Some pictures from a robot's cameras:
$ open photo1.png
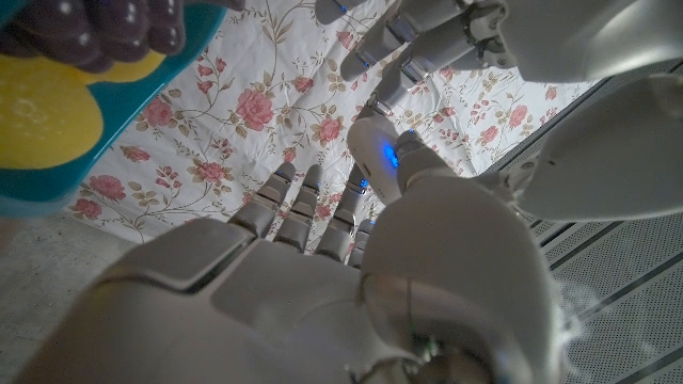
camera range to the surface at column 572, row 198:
9 cm
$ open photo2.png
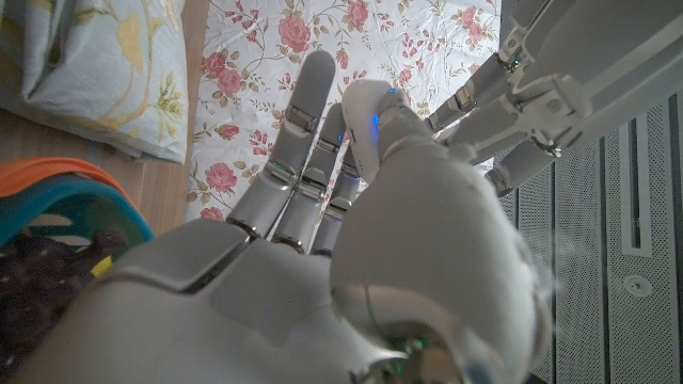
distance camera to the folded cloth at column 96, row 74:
17 cm
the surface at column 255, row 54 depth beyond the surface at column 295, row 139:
47 cm
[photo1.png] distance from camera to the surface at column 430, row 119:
67 cm
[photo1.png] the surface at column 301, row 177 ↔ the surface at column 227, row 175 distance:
19 cm
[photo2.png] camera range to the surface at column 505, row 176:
16 cm
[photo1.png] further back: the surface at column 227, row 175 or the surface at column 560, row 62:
The surface at column 227, row 175
